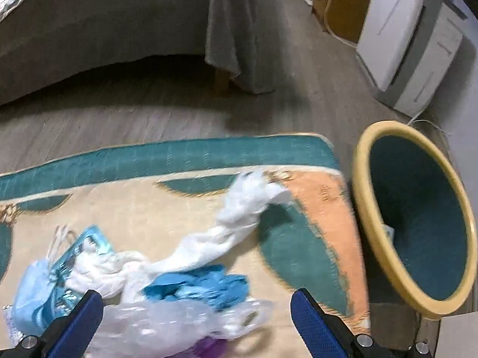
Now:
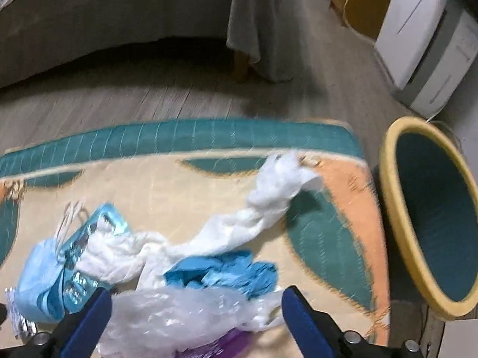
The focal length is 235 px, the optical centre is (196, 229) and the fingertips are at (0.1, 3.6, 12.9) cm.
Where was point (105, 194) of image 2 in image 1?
[91, 216]
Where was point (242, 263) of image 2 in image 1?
[214, 277]
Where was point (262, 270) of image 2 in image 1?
[232, 282]
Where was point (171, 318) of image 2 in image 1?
[145, 329]
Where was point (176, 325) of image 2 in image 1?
[150, 335]
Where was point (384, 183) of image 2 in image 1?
[357, 190]
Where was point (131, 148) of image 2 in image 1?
[113, 172]
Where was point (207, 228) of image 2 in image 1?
[182, 246]
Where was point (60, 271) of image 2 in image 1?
[52, 289]
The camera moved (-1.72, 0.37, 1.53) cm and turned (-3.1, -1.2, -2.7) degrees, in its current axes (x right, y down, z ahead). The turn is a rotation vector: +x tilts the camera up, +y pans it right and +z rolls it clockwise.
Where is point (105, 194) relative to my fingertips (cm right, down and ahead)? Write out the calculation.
In image 1: (91, 216)
Lens distortion: small
With the camera's turn undone = (91, 216) rotated by (3.1, 1.2, 2.7) degrees = (97, 199)
Shift in x = 97 - 105 = -8 px, too small to triangulate
Depth ≈ 21.7 cm
Right of the camera ≈ -8.9 cm
Down from the camera ≈ -3.5 cm
From the fingertips = (right, down, depth) - fingertips = (-8.9, -3.5, 21.7) - (0.1, 3.6, 12.9) = (-9.0, -7.1, 8.8) cm
Is that point where the fingertips would close? no
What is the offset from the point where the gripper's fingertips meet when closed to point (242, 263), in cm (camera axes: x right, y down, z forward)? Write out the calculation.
In image 1: (214, 277)
Lens distortion: small
With the camera's turn undone = (214, 277) rotated by (3.1, 1.2, 2.7) degrees = (217, 265)
Shift in x = 217 - 242 = -25 px
Pixels from centre = 217 - 196 = 21 px
Depth = (focal length · move right - pixels from centre · move ahead) / shift = (235 · (-1.72) - 21 · 1.53) / (-25) = (-404.2 - 32.13) / (-25) = -436.33 / (-25) = 17.5 cm
Right of the camera = (x - centre x) · depth / focal length = (242 - 196) · 17.5 / 235 = 3.4 cm
Down from the camera = (y - centre y) · depth / focal length = (263 - 229) · 17.5 / 235 = 2.5 cm
From the fingertips = (right, down, depth) - fingertips = (3.4, 2.5, 17.5) - (0.1, 3.6, 12.9) = (3.3, -1.1, 4.6) cm
Is that point where the fingertips would close? no
